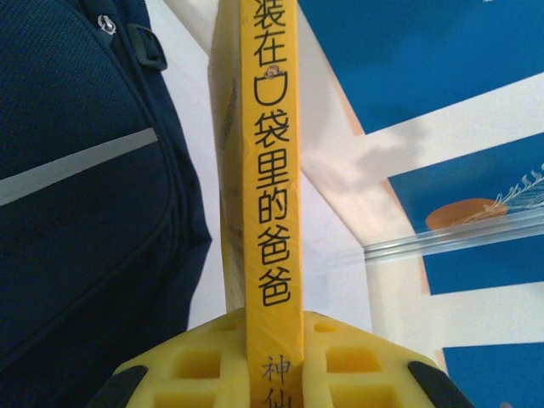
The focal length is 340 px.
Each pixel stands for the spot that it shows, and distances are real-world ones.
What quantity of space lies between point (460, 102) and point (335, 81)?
186mm

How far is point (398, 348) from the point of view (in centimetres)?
6.9

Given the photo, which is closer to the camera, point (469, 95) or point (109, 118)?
point (109, 118)

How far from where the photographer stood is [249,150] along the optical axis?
0.062 meters

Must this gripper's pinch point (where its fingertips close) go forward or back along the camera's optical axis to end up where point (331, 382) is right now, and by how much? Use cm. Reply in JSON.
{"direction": "back", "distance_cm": 3.5}

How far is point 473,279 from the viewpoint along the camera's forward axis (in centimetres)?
72.3

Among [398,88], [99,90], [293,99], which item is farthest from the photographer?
[398,88]

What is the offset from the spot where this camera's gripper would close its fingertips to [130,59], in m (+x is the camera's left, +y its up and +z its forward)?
(0.101, 0.136, 0.138)

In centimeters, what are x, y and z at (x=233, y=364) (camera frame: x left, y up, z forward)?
(0.8, -3.1, 6.5)

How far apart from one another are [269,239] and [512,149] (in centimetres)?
63.4

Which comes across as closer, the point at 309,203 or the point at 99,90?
the point at 99,90

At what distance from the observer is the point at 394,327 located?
0.752 meters

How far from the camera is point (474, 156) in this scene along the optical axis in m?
0.566

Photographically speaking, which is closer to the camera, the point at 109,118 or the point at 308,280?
the point at 109,118

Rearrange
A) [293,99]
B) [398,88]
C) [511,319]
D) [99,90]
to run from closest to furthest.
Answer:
[293,99], [99,90], [398,88], [511,319]

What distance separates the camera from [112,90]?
0.632ft

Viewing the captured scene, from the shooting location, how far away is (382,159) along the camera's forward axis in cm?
57.6

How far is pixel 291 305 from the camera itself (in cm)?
6.4

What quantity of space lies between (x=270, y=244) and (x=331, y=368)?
31 mm

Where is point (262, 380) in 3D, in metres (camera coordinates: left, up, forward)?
(0.002, -0.033, 0.061)

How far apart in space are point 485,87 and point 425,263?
461 millimetres

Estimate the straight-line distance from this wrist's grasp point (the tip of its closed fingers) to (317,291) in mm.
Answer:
443

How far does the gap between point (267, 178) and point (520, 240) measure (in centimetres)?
84.7

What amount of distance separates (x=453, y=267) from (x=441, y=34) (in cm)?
54.4

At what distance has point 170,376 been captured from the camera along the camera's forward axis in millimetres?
61

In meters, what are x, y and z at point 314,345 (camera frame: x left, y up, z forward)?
(-0.009, -0.030, 0.071)

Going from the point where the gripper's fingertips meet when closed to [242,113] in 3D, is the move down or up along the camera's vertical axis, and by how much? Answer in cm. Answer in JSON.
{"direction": "up", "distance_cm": 5.2}
